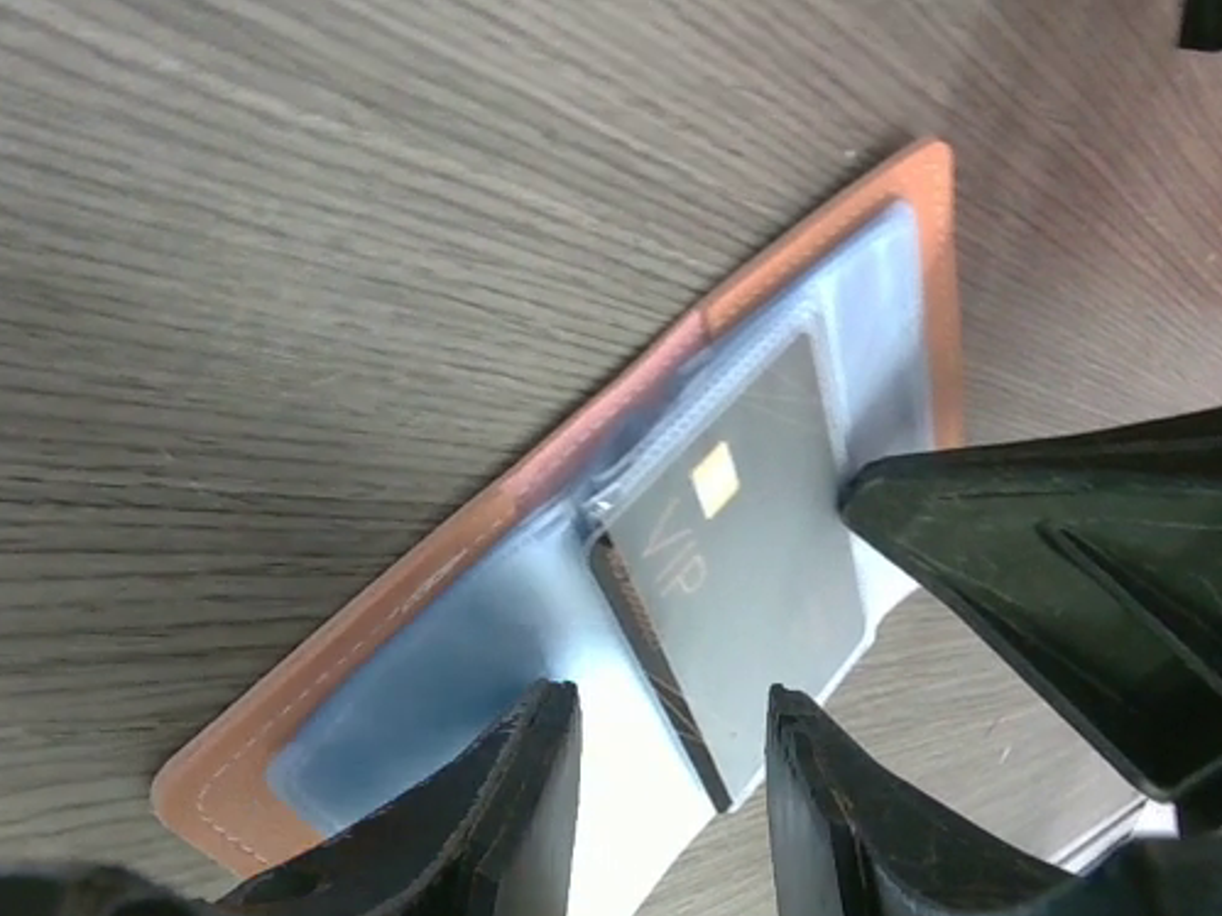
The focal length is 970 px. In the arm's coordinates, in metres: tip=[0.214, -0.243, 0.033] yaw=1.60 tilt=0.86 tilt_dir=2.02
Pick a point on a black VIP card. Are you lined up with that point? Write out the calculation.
Black VIP card: pixel (723, 566)
Where the gripper would land, going straight down: (609, 672)
Offset right in the image: about 0.023 m
Offset up in the image: about 0.012 m
Image right, in the arm's axes = (cos(yaw), sin(yaw)) = (cos(1.60), sin(1.60)) = (-0.029, 1.000)
Image up, in the arm's axes = (-sin(yaw), cos(yaw)) = (-1.000, -0.029)
Move = offset right * image right + offset up * image up = 0.023 * (-0.029, 1.000) + 0.012 * (-1.000, -0.029) = (-0.013, 0.023) m
Target = tip + move = (0.214, -0.243) + (-0.013, 0.023) = (0.201, -0.220) m
Length of the move = sqrt((-0.013)^2 + 0.023^2) = 0.026 m
Lined up (within 0.02 m)? 0.026 >= 0.02, so no
